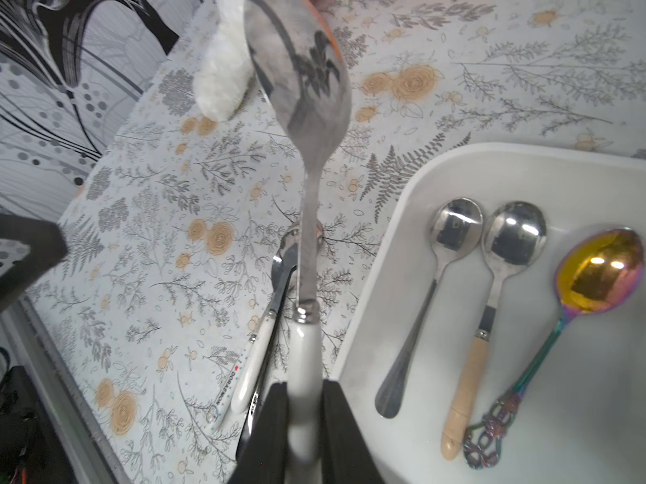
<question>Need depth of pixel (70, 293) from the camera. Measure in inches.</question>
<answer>14.6 in.</answer>
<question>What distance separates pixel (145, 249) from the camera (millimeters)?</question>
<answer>347 mm.</answer>
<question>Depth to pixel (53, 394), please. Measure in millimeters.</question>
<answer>315 mm.</answer>
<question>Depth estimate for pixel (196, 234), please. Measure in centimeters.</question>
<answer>32.4 cm.</answer>
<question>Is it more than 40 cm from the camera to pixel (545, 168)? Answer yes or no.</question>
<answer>No.</answer>
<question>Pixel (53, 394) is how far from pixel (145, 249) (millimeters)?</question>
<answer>199 mm.</answer>
